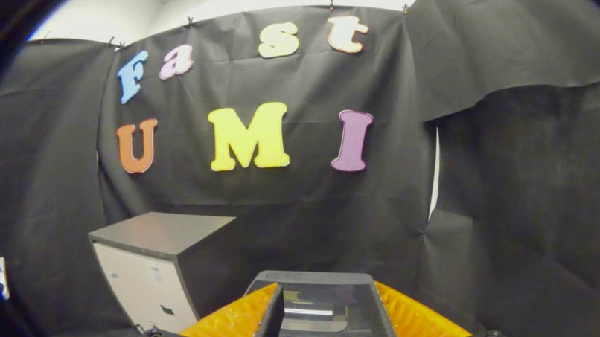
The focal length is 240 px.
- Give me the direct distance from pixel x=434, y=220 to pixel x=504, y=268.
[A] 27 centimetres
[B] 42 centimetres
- B
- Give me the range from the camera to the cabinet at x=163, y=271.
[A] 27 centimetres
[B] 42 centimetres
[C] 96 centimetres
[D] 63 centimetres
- B
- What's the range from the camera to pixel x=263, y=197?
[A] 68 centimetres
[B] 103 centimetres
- B
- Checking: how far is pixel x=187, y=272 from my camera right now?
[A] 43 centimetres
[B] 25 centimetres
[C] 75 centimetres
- A
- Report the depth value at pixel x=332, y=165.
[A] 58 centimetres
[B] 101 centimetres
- B
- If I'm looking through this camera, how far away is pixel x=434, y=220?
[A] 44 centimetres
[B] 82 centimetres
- B
